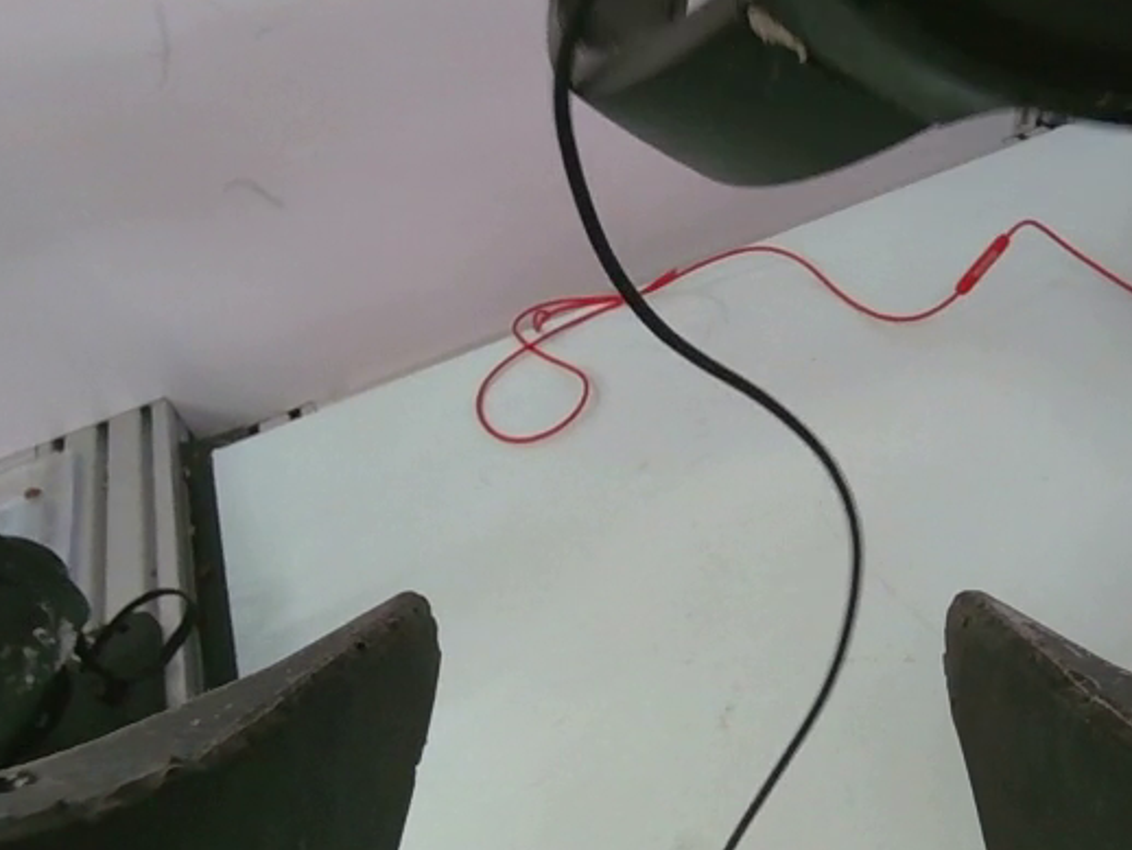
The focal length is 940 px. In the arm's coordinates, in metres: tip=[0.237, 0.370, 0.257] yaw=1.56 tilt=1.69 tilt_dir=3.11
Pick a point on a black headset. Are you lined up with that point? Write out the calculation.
Black headset: pixel (781, 79)
Spot straight below the gripper: below the image
Error right in the image ≈ 0.023 m
Error up in the image ≈ 0.010 m
Image right, in the arm's axes = (cos(yaw), sin(yaw)) = (cos(1.56), sin(1.56)) = (0.011, 1.000)
Image up, in the arm's axes = (-sin(yaw), cos(yaw)) = (-1.000, 0.011)
Move = error right × image right + error up × image up = 0.023 × (0.011, 1.000) + 0.010 × (-1.000, 0.011) = (-0.010, 0.023) m
New position = tip + move = (0.237, 0.370) + (-0.010, 0.023) = (0.227, 0.393) m
Distance to move = √((-0.010)² + 0.023²) = 0.025 m
Lined up (within 0.02 m)? 0.025 ≥ 0.02, so no
